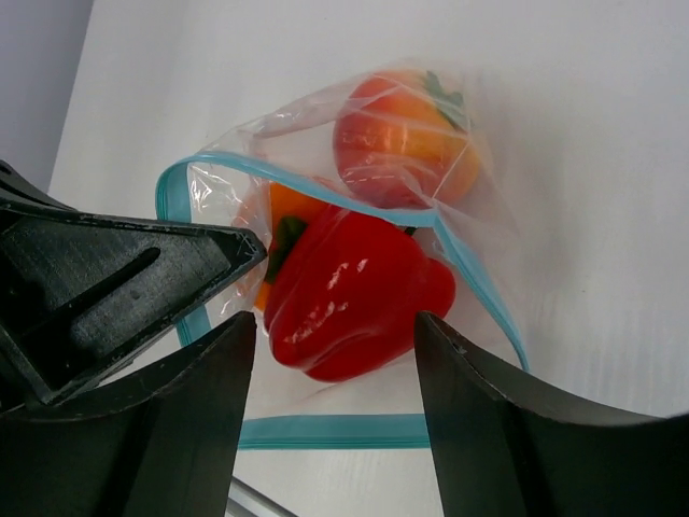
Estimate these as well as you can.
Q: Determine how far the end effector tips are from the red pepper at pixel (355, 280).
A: 2.6 centimeters.
